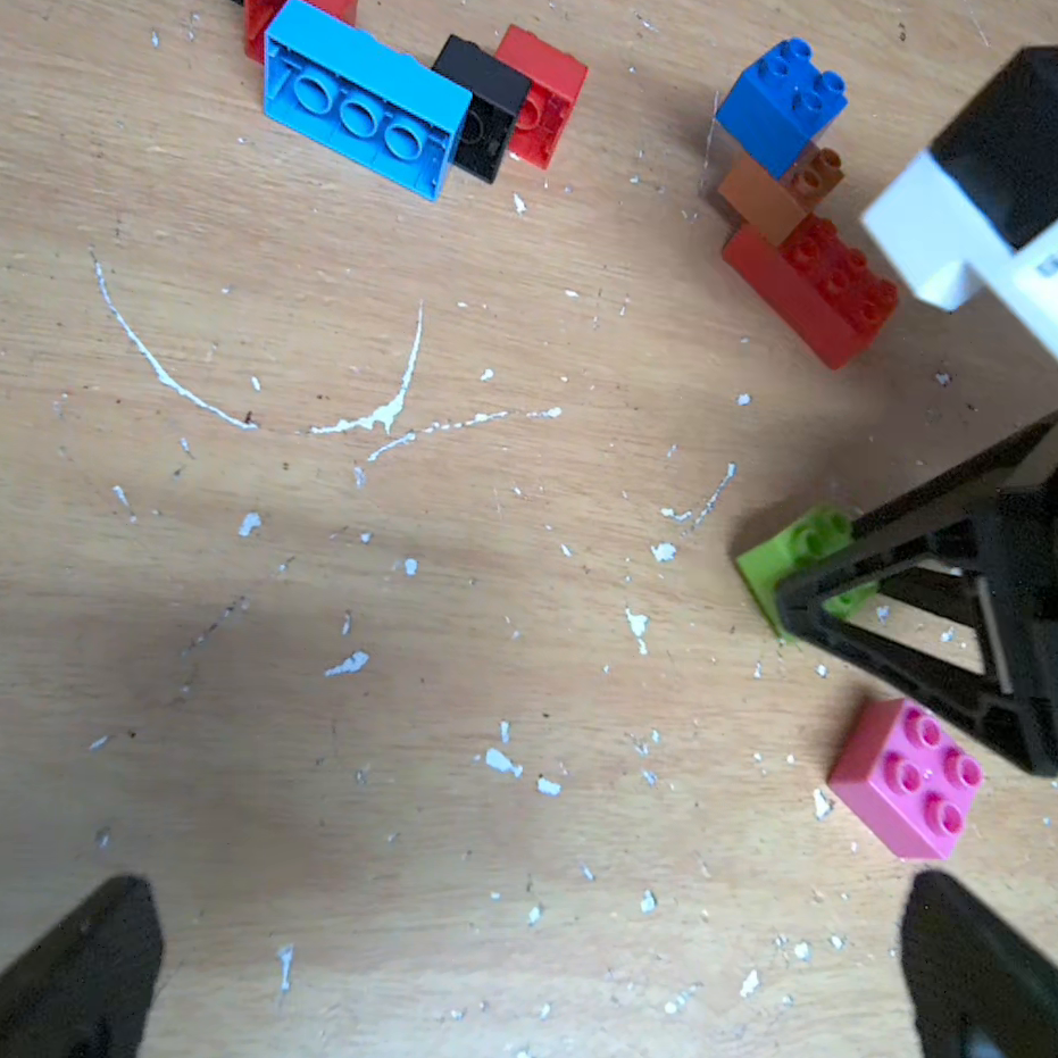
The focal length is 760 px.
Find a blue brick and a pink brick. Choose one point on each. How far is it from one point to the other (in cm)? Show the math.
Blue brick: at (353, 92), depth ≈ 24.8 cm
Pink brick: at (907, 779), depth ≈ 22.8 cm
Gap across the image ≈ 26.3 cm
Depth gap = 24.8 − 22.8 = 2.0 cm
Distance = √(gap across the image² + depth gap²) = √(26.3² + 2.0²) = 26.4 cm
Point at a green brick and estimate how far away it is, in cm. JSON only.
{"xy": [800, 538], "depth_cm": 24.1}
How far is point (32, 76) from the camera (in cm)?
24.0
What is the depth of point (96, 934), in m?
0.082
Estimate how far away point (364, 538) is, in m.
0.222
